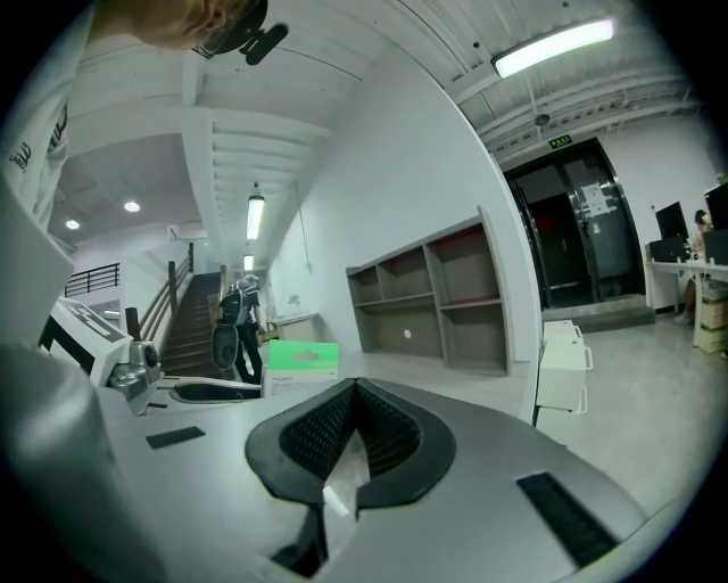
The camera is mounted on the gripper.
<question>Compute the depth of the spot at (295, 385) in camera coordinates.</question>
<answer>12.2 cm</answer>
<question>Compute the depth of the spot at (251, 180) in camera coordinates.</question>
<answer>155.2 cm</answer>
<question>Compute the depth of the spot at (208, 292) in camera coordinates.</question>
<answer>307.8 cm</answer>
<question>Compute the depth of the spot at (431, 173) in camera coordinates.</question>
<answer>62.5 cm</answer>
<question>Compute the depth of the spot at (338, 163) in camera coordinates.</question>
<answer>112.2 cm</answer>
